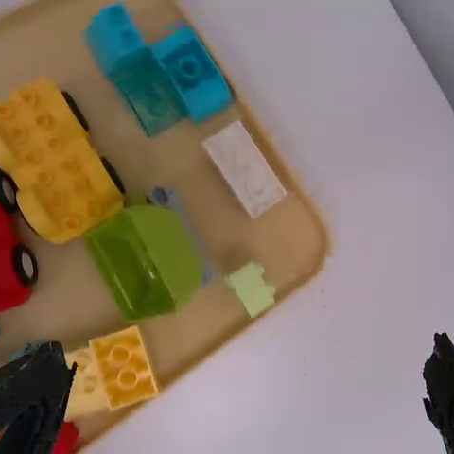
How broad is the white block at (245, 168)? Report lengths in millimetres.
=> Around 34 mm, I'd say.
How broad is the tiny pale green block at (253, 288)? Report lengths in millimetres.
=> Around 22 mm, I'd say.
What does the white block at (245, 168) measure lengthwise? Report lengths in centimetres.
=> It's 6.6 cm long.
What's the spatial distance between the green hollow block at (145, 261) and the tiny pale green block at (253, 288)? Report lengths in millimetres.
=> 75 mm
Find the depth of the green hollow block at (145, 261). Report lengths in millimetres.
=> It's about 214 mm away.
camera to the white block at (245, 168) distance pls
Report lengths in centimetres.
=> Close to 26.9 cm.
